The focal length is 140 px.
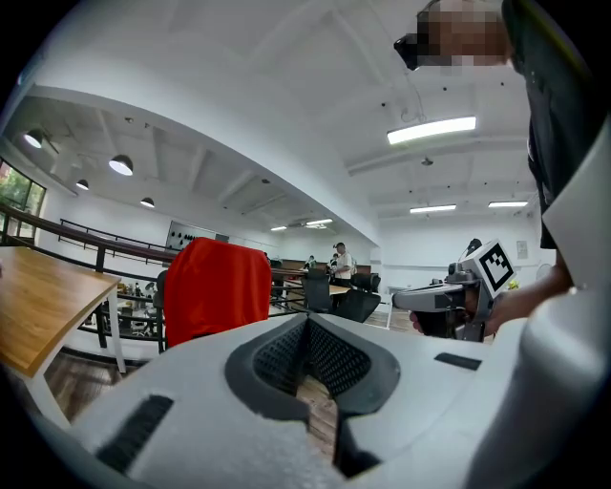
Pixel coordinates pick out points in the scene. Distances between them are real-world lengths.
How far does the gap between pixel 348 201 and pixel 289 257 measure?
15.215ft

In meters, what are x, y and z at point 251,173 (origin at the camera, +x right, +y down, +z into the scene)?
(-1.667, -2.178, 4.031)

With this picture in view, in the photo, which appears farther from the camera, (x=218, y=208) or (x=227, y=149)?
(x=218, y=208)

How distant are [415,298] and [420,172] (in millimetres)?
4240

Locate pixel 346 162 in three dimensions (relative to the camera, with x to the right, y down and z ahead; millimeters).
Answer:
(1008, -2019, 3238)

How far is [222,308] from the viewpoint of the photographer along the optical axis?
436mm

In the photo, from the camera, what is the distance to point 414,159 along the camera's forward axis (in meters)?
2.34

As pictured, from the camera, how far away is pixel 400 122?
73.30 inches

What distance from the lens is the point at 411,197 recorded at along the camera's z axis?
12.600 feet

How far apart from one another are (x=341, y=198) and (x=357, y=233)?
1.29 metres

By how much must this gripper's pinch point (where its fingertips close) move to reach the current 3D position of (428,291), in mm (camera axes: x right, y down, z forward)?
(165, 15, 52)

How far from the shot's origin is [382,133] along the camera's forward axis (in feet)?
7.27

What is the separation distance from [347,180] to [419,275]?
4192mm

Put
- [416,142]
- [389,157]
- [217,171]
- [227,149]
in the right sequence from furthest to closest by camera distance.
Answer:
[217,171], [389,157], [416,142], [227,149]

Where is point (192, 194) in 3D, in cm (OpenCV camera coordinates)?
(-523.3, -228.9, 545.4)

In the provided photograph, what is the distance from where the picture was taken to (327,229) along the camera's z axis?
668.3 cm

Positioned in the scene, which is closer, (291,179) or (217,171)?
(291,179)

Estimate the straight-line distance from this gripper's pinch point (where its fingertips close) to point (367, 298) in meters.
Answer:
1.34

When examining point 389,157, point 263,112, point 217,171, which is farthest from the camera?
point 217,171

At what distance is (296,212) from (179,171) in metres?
5.03

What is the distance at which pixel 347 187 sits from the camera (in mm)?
3298

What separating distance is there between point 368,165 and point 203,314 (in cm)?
382.3

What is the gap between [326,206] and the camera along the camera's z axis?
2597 mm

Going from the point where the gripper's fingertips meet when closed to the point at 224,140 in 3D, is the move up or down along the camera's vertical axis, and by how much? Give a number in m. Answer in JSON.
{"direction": "up", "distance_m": 1.175}

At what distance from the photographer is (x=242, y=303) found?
487 mm

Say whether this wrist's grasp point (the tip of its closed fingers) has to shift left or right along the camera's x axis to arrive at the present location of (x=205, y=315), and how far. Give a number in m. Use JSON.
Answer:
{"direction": "left", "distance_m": 0.346}

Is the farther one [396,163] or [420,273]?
[420,273]
